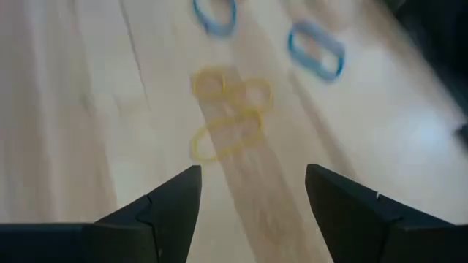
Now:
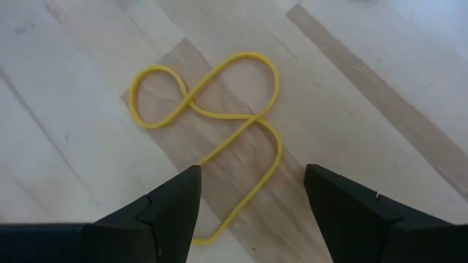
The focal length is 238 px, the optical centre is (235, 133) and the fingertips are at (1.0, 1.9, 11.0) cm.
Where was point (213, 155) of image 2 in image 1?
[227, 122]
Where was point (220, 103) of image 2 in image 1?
[239, 101]
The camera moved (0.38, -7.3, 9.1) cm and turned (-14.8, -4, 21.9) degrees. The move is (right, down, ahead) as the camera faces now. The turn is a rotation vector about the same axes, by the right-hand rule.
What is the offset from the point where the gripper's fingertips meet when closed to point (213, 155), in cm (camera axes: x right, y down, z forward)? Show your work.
Same point in image 1: (227, 122)
Lens distortion: small
Corrected for the turn = (227, 122) rotated by (14.8, 4, -21.9) degrees = (228, 61)
Shift in y = 61 − 155 = -94 px
Pixels from centre = 61 − 133 = -72 px
Depth = (focal length × move down − pixels from centre × move ahead) ÷ shift = (238 × (-7.3) − (-72) × 9.1) ÷ (-94) = (-1737.4 − (-655.2)) ÷ (-94) = -1082.2 ÷ (-94) = 11.5 cm
Right of the camera = (x − centre x) × depth ÷ focal length = (213 − 235) × 11.5 ÷ 238 = -1.1 cm
Down from the camera = (y − centre y) × depth ÷ focal length = (155 − 133) × 11.5 ÷ 238 = 1.1 cm
Offset = (right, down, depth) − fingertips = (-1.1, 1.1, 11.5) − (1.0, 1.9, 11.0) = (-2.1, -0.8, 0.5) cm
Is that point where the fingertips would close? maybe
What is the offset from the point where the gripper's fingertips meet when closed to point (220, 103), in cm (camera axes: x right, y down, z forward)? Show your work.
Same point in image 1: (239, 101)
Lens distortion: small
Corrected for the turn = (239, 101) rotated by (14.8, 4, -21.9) degrees = (231, 34)
Shift in y = 34 − 103 = -69 px
Pixels from centre = 34 − 133 = -99 px
Depth = (focal length × move down − pixels from centre × move ahead) ÷ shift = (238 × (-7.3) − (-99) × 9.1) ÷ (-69) = (-1737.4 − (-900.9)) ÷ (-69) = -836.5 ÷ (-69) = 12.1 cm
Right of the camera = (x − centre x) × depth ÷ focal length = (220 − 235) × 12.1 ÷ 238 = -0.8 cm
Down from the camera = (y − centre y) × depth ÷ focal length = (103 − 133) × 12.1 ÷ 238 = -1.5 cm
Offset = (right, down, depth) − fingertips = (-0.8, -1.5, 12.1) − (1.0, 1.9, 11.0) = (-1.8, -3.4, 1.1) cm
Is that point where the fingertips would close? no
